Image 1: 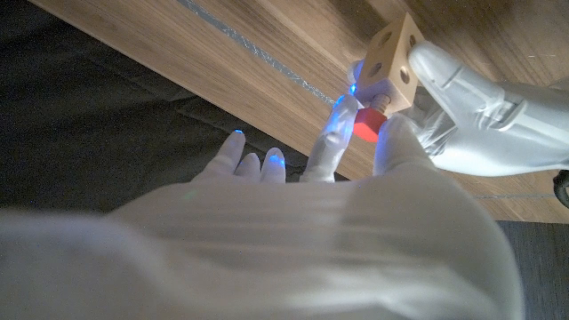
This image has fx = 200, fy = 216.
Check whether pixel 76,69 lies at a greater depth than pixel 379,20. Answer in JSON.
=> {"answer": true}
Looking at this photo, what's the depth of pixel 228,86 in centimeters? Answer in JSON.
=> {"answer_cm": 45.0}
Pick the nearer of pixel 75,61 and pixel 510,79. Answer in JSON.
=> {"answer": "pixel 510,79"}
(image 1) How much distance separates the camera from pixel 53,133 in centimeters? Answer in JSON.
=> {"answer_cm": 40.4}
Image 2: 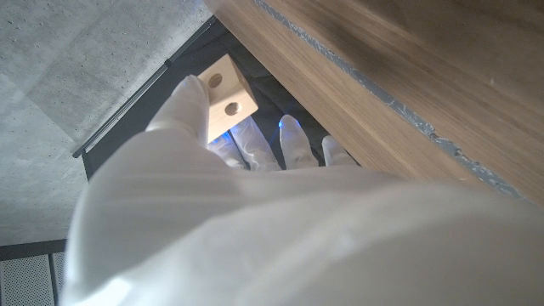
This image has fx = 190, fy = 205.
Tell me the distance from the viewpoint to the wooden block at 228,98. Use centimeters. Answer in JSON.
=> {"answer_cm": 11.8}
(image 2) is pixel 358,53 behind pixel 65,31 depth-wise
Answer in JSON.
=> {"answer": false}
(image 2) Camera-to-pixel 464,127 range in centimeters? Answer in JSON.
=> {"answer_cm": 15.2}
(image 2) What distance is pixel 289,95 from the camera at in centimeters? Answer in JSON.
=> {"answer_cm": 55.6}
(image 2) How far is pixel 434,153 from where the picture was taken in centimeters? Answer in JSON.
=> {"answer_cm": 20.1}
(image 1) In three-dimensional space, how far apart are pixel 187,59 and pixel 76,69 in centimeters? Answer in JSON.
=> {"answer_cm": 25.3}
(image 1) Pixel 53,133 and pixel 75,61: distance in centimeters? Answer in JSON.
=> {"answer_cm": 15.2}
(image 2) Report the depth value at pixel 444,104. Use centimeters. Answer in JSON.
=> {"answer_cm": 15.3}
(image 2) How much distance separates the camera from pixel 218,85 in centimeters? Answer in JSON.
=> {"answer_cm": 12.3}
